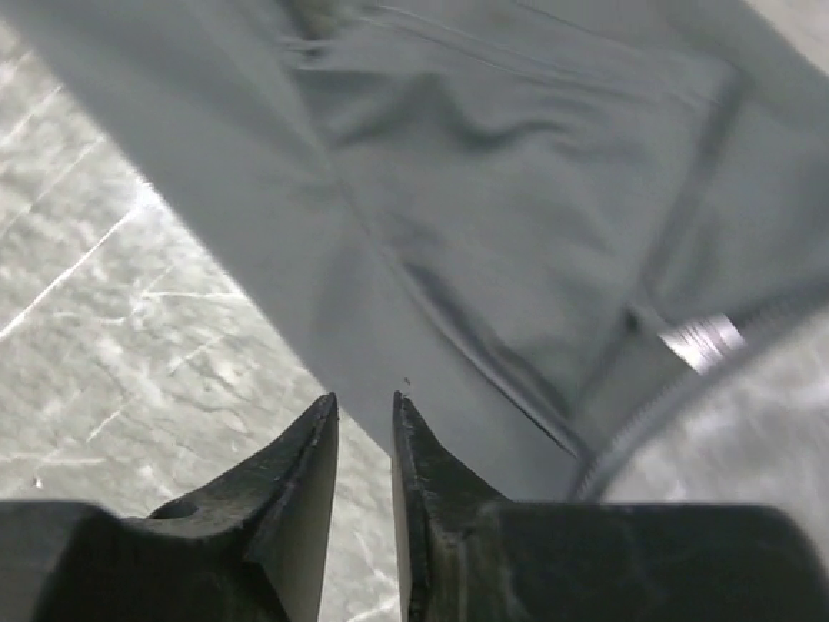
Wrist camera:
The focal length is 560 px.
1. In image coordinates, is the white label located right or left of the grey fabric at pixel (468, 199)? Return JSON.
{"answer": "right"}
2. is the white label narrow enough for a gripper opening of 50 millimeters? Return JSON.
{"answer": true}
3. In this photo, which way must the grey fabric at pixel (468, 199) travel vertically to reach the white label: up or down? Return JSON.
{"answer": "down"}
